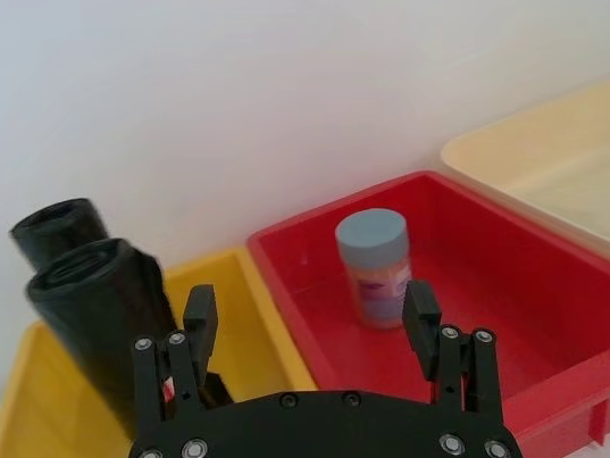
Could you work out the distance between pixel [333, 188] and the garbage bag near [106, 319]? Roughly is fine. Use a full sentence. Write "missing" for anything that's not in the picture.
The real-world distance between pixel [333, 188] and the garbage bag near [106, 319] is approximately 28 centimetres.

From the camera, how far is the slimmer black roll? Roughly is fine. Use a full sentence. Write "missing" for anything that's not in the picture.
The slimmer black roll sits 25 centimetres from the camera.

